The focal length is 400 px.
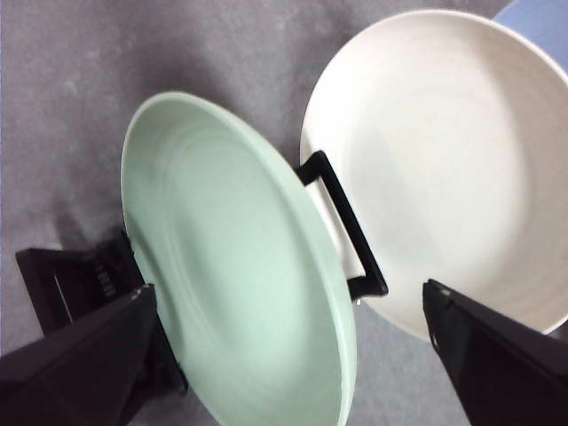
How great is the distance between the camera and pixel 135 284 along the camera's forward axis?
0.932 feet

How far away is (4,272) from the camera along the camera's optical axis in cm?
29.9

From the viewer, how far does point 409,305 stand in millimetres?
286

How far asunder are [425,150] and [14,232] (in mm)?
302

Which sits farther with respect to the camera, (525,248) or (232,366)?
(232,366)

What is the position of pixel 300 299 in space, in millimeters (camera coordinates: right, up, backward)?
(5, -43, -200)

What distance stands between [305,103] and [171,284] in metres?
0.196

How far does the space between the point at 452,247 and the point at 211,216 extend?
15.3 centimetres

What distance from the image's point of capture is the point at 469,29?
0.201 metres

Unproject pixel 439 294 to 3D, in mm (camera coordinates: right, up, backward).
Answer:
(45, -24, -122)

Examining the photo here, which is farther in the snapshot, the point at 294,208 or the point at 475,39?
the point at 475,39

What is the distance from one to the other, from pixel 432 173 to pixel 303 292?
12.2 cm

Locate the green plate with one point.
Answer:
(232, 276)

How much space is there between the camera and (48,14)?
33.8cm

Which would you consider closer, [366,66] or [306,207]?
[306,207]

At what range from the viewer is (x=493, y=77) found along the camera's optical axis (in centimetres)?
20.6

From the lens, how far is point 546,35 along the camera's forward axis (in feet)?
0.970

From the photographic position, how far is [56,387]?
0.084 meters
